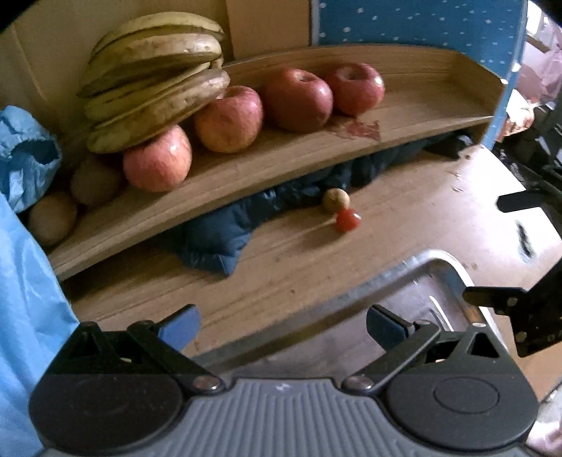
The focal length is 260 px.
Q: If pixel rows were numbered from the bottom of the photo upward, which of the orange-yellow apple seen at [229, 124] or the small red cherry tomato seen at [348, 219] would sit on a higher-numbered row?
A: The orange-yellow apple.
Q: In a y-up frame laid over the photo, is the y component of the offset vector from the orange-yellow apple toward the small red cherry tomato seen at [348, 219] negative or positive?
A: Negative.
Q: Shove the small red cherry tomato seen at [348, 219] away from the orange-yellow apple: does it go right or left in this picture?
A: Right.
Q: Suppose the orange-yellow apple is rotated so it points at the small red cherry tomato seen at [348, 219]. Does it then point left or right in the camera's view?
A: Right.
